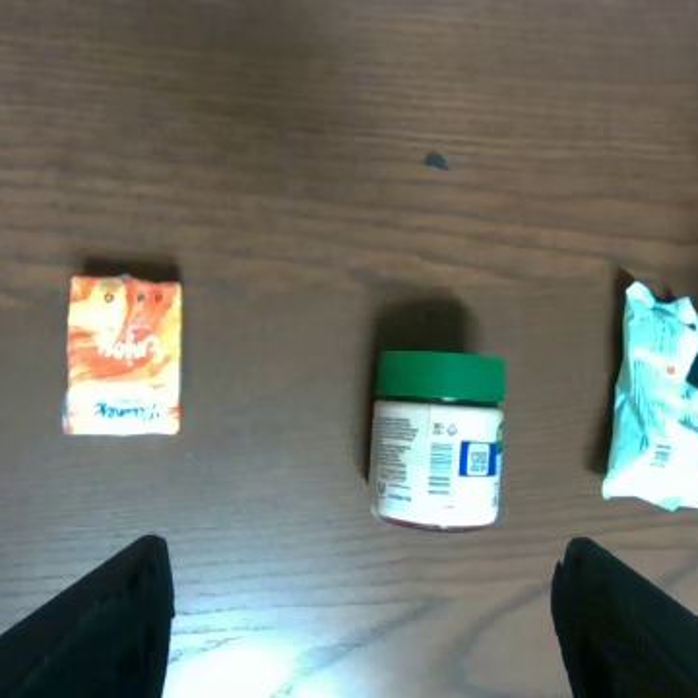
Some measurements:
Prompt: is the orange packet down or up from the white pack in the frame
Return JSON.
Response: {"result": "up"}

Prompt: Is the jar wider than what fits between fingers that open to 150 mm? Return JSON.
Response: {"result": false}

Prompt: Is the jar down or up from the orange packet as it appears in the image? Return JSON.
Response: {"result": "down"}

